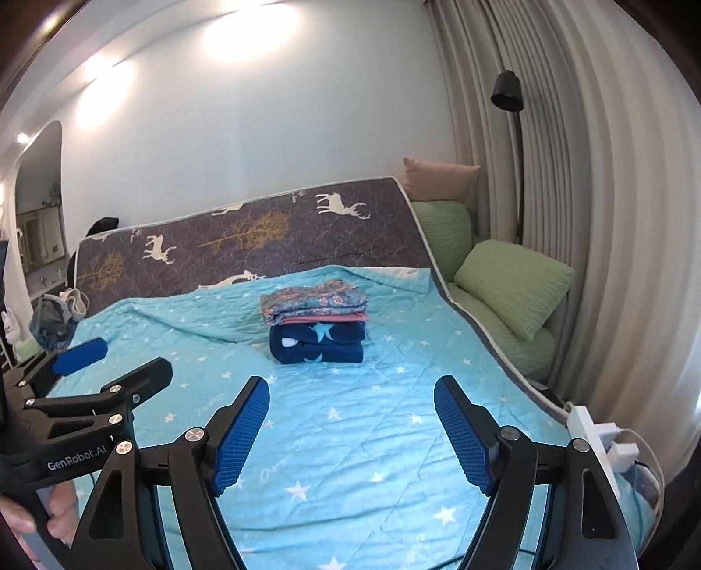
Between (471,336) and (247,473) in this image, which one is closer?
(247,473)

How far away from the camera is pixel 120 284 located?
1.01m

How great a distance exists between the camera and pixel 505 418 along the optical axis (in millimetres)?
434

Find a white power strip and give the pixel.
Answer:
(581,425)

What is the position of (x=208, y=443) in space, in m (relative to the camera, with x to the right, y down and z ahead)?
(-0.046, 0.043, 0.070)

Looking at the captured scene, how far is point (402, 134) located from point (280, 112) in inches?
27.82

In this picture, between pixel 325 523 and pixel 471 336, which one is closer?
pixel 325 523

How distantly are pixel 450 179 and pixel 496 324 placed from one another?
0.80 meters

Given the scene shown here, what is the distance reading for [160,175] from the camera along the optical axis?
1.12 m

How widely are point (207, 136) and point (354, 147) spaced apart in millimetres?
837

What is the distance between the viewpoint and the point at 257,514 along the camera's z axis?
0.24 metres

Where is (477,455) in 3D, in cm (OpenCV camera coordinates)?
(4.0, 4.7, 7.0)

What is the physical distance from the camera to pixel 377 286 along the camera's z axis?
101.5cm

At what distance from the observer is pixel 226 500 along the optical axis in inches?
10.00

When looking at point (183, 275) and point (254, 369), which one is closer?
point (254, 369)

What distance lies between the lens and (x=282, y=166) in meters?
1.28

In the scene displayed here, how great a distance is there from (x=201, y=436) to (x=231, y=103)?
1673mm

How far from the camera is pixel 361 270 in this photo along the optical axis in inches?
40.78
